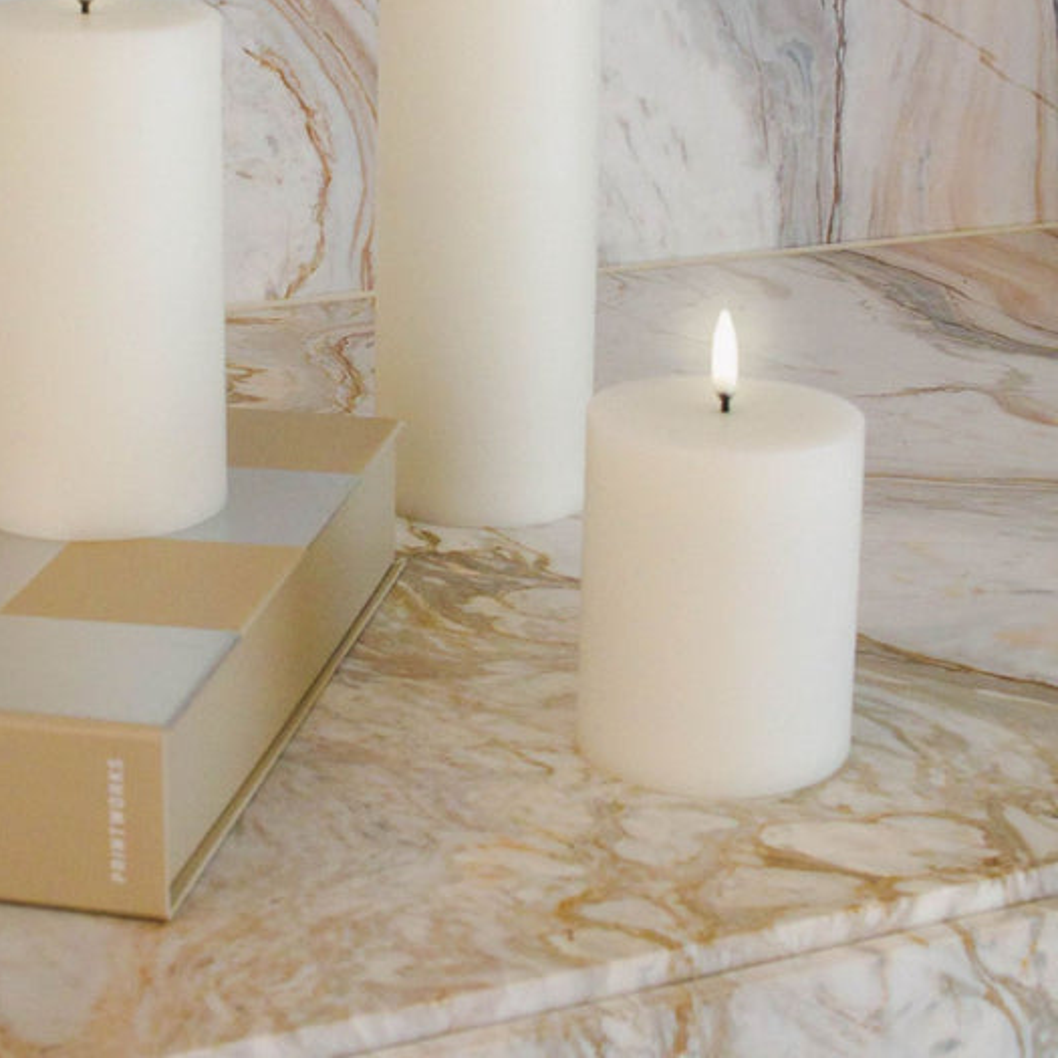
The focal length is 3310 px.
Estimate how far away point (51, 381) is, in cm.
96.9
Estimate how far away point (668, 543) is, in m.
0.905
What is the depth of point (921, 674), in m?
1.004
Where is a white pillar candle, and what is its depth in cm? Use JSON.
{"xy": [490, 218], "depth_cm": 108.1}
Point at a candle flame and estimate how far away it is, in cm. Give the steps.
Position in the image: (724, 357)
Endpoints: (724, 309), (726, 406)
Apparent size = √((726 - 724)² + (406 - 309)²) = 97 px
Actual size ≈ 2.7 cm
Distance = focal length · actual size / apparent size = 3310 · 2.7 / 97 = 92.1 cm
